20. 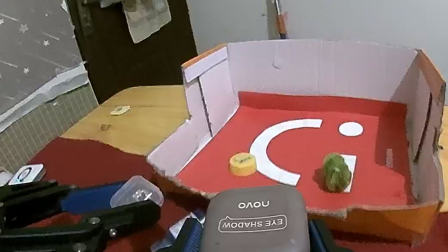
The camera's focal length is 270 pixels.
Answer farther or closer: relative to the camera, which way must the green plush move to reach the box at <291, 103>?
farther

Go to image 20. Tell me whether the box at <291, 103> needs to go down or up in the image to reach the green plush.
down

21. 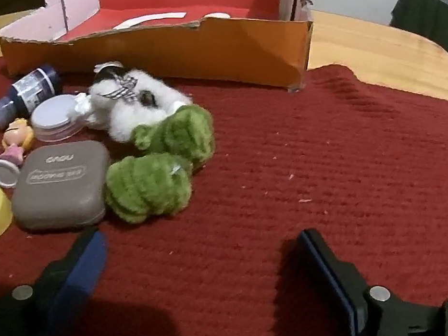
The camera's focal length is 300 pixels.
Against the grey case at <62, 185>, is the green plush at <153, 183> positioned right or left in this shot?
right

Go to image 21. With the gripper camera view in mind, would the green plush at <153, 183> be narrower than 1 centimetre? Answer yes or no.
no

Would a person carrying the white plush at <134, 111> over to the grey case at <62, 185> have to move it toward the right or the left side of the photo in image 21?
left

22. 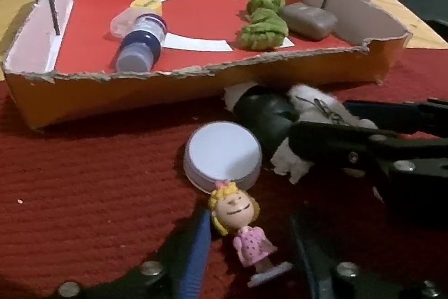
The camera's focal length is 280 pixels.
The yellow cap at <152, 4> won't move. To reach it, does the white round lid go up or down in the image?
up

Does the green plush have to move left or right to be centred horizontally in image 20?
left

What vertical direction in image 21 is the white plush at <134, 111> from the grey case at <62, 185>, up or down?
up

